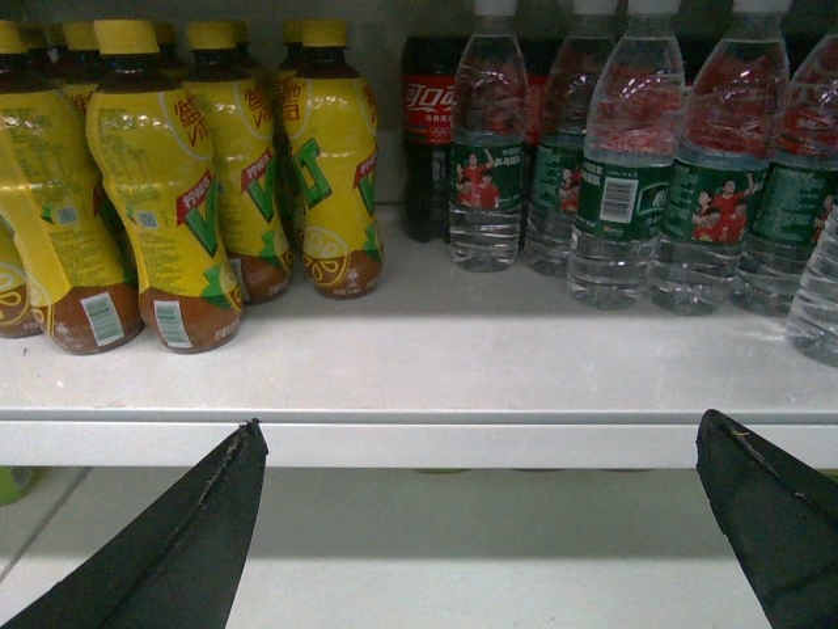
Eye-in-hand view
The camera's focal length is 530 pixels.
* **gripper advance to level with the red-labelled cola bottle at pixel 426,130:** 42.4 centimetres
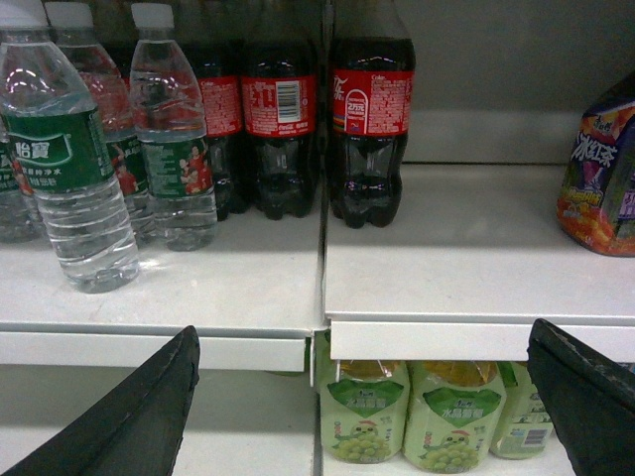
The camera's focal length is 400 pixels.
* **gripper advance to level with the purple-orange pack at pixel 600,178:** 27.5 centimetres
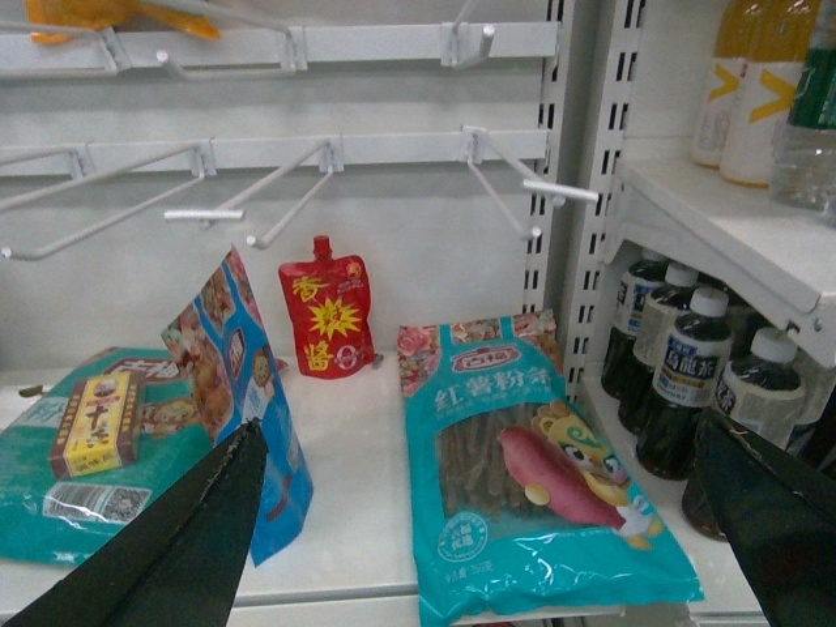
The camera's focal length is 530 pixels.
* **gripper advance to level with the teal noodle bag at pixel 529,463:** 24.7 centimetres
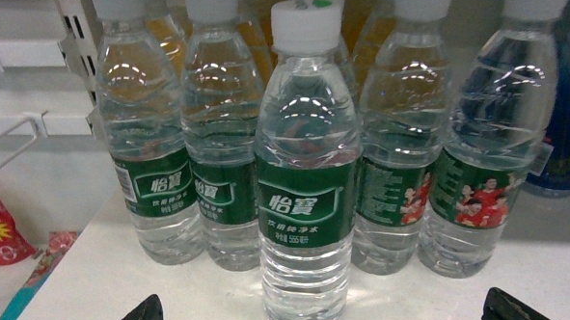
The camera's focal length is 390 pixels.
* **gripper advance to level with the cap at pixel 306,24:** 11.1 centimetres
